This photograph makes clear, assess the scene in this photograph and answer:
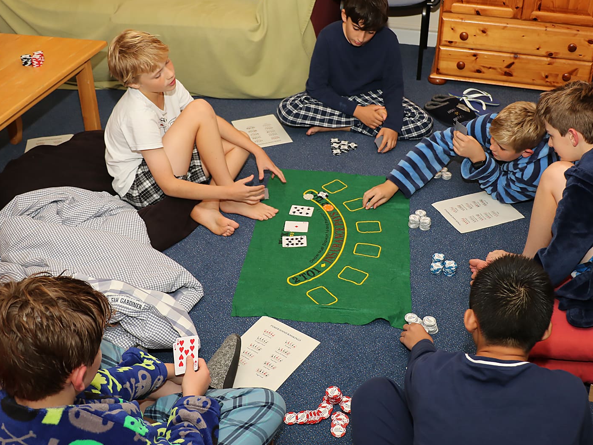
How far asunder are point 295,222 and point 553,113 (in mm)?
1141

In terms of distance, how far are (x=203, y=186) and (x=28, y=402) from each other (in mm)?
1382

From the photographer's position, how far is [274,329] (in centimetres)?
214

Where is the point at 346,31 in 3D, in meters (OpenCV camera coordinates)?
(0.25, -0.96, 2.98)

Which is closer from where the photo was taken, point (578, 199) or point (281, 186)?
point (578, 199)

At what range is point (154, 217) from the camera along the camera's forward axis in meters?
2.53

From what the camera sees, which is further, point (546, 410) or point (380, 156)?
point (380, 156)

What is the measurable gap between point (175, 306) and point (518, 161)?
1559mm

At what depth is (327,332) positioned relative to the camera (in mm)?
2134

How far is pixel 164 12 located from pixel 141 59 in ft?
4.60

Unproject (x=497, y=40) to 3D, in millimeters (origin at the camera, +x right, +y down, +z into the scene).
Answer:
(1231, -1113, 3558)

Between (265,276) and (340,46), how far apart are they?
4.48 ft

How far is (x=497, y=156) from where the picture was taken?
253 centimetres

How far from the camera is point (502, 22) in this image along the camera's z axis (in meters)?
3.51

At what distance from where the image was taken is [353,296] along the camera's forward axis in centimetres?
226

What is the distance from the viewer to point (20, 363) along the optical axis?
3.87ft

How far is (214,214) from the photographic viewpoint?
8.62 feet

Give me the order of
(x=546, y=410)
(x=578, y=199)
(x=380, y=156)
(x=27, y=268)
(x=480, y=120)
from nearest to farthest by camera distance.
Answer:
(x=546, y=410)
(x=578, y=199)
(x=27, y=268)
(x=480, y=120)
(x=380, y=156)

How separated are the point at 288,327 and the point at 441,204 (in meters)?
1.01

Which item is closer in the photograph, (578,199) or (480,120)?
(578,199)

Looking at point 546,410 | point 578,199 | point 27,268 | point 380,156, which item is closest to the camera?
point 546,410

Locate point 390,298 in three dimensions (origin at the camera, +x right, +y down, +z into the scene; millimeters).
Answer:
(355, 288, 2239)

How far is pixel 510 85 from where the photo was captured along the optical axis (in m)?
3.65
